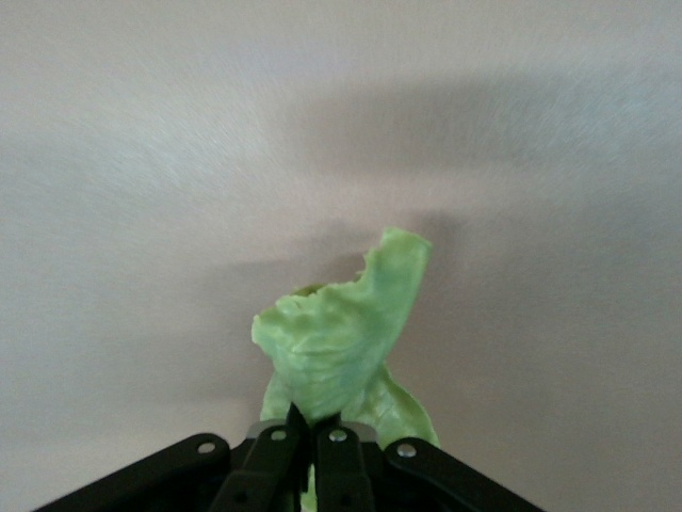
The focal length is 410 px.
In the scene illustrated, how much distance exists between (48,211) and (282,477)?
0.490ft

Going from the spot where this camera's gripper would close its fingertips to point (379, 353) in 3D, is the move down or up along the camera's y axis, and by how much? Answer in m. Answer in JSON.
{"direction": "up", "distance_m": 0.028}

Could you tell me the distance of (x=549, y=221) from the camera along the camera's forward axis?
16.7 centimetres

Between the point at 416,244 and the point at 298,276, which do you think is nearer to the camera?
the point at 416,244

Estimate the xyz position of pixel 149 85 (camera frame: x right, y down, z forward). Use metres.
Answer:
(-0.074, -0.067, 0.157)

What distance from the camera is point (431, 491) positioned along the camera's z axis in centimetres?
9.7

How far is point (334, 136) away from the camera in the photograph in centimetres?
16.0

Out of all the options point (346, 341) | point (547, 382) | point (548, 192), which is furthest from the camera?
point (547, 382)

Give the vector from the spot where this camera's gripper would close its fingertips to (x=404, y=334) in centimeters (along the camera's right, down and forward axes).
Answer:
(3.7, -3.0, 1.8)

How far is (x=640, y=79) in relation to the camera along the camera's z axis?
0.152 meters

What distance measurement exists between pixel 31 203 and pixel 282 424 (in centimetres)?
14.1

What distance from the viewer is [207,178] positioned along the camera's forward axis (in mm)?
166

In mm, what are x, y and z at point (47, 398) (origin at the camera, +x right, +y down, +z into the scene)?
(-142, 66, 196)

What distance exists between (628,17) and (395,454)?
6.60 inches

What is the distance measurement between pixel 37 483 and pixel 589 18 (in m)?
0.323

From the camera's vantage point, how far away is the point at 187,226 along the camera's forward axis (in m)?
0.171

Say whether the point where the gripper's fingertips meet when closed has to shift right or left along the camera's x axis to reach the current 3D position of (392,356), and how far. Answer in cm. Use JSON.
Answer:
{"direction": "right", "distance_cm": 3.2}

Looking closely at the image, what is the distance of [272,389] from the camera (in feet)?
0.487

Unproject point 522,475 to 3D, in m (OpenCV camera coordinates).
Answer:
(0.088, 0.105, 0.201)

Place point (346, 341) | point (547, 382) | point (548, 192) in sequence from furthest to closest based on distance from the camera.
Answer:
point (547, 382) → point (548, 192) → point (346, 341)

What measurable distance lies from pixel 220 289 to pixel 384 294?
7.4 centimetres

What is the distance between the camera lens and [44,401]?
197 mm

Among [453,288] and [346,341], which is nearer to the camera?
[346,341]

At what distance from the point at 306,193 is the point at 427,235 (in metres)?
0.052

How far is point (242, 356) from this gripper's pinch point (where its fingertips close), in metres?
0.046

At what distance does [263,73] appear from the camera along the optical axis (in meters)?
0.154
